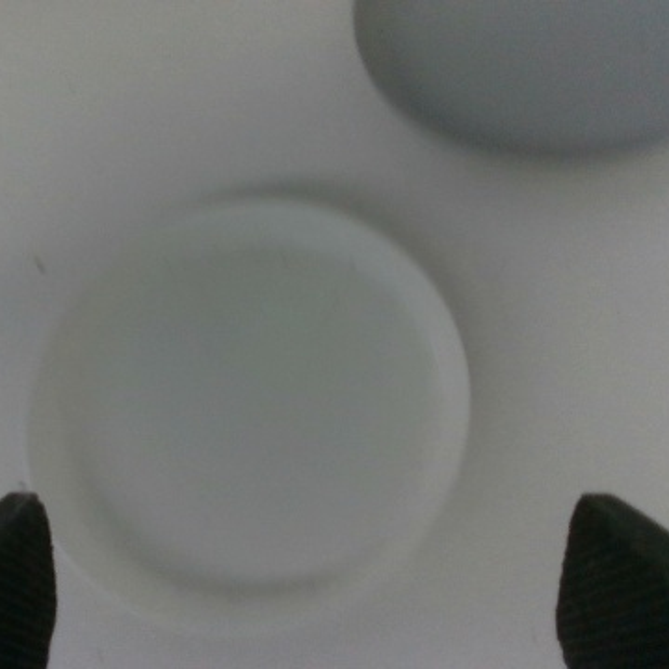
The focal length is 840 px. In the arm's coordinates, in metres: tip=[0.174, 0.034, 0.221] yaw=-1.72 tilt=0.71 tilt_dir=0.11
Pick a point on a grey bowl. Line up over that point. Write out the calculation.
Grey bowl: at (565, 65)
Spot straight below the gripper: (402, 601)
Error right in the picture ≈ 0.084 m
Error up in the picture ≈ 0.231 m
Picture right, in the arm's axes = (cos(yaw), sin(yaw)) = (cos(-1.72), sin(-1.72)) = (-0.149, -0.989)
Picture up, in the arm's axes = (-sin(yaw), cos(yaw)) = (0.989, -0.149)
Move = error right · picture right + error up · picture up = 0.084 · (-0.149, -0.989) + 0.231 · (0.989, -0.149) = (0.216, -0.117) m
Goal = tip + move = (0.174, 0.034) + (0.216, -0.117) = (0.390, -0.083) m
Distance to move = √(0.216² + (-0.117)²) = 0.246 m
Lined up before the move (within 0.02 m)? 0.246 ≥ 0.02, so no
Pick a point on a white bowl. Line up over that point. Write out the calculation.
White bowl: at (251, 393)
Spot straight below the gripper: (402, 601)
Error right in the picture ≈ -0.060 m
Error up in the picture ≈ 0.084 m
Picture right, in the arm's axes = (cos(yaw), sin(yaw)) = (cos(-1.72), sin(-1.72)) = (-0.149, -0.989)
Picture up, in the arm's axes = (-sin(yaw), cos(yaw)) = (0.989, -0.149)
Move = error right · picture right + error up · picture up = -0.060 · (-0.149, -0.989) + 0.084 · (0.989, -0.149) = (0.092, 0.047) m
Goal = tip + move = (0.174, 0.034) + (0.092, 0.047) = (0.266, 0.081) m
Distance to move = √(0.092² + 0.047²) = 0.103 m
Lined up before the move (within 0.02 m)? 0.103 ≥ 0.02, so no
